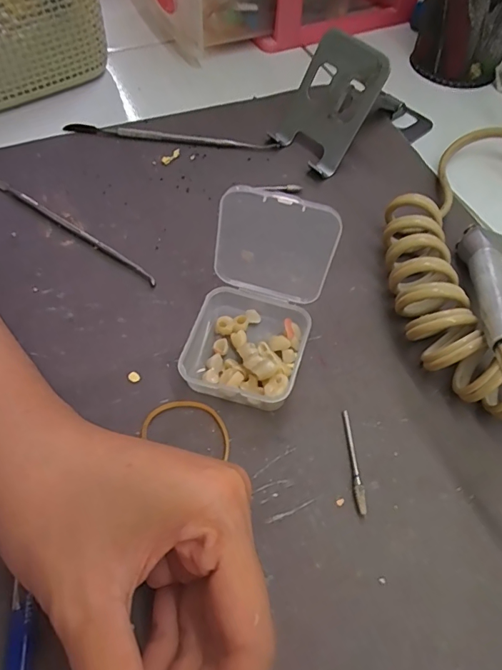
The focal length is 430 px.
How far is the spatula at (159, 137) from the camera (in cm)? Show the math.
Edge pixels: (64, 126), (280, 148)
Real size ≈ 15.9 cm
Size in the image = √((280 − 64)² + (148 − 126)²) = 217 px
Depth = focal length × real size ÷ size in the image = 430 × 15.9 ÷ 217 = 31.5 cm
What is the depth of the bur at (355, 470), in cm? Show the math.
Edge pixels: (347, 411), (362, 517)
Real size ≈ 5.0 cm
Size in the image = √((362 − 347)² + (517 − 411)²) = 107 px
Depth = focal length × real size ÷ size in the image = 430 × 5.0 ÷ 107 = 20.1 cm
